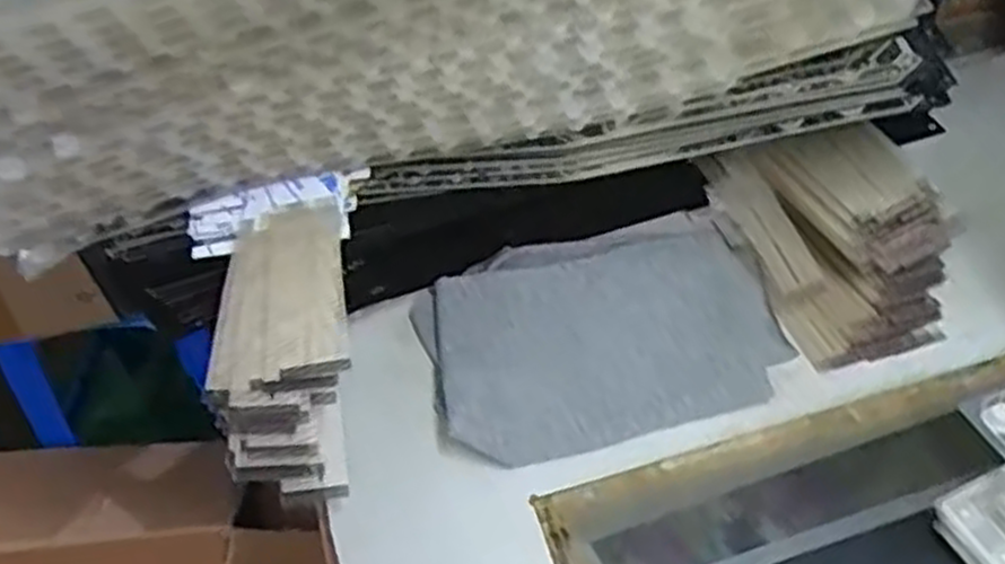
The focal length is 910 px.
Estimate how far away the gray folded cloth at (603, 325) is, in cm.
41.7
